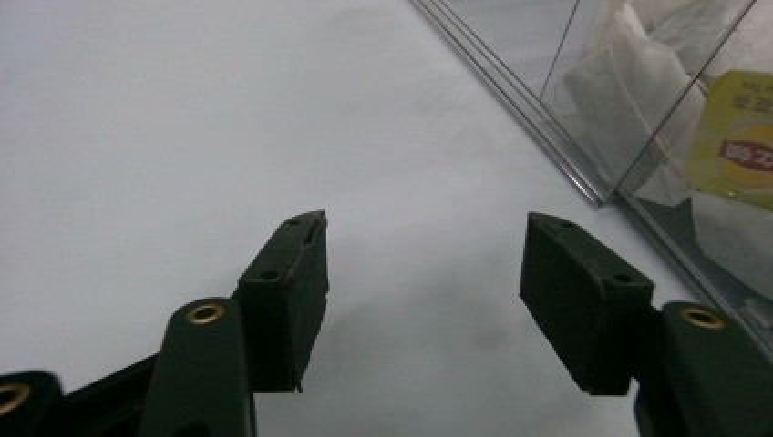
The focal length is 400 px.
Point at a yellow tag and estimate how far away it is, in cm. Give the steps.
Pixel: (728, 170)
Endpoints: (729, 71), (729, 197)
Size in the image = 197 - 71 = 126 px
Real size: about 3.2 cm
Distance from the camera = focal length * real size / size in the image = 400 * 3.2 / 126 = 10.2 cm
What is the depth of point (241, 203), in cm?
14.2
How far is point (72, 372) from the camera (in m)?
0.107
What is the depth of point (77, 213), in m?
0.138
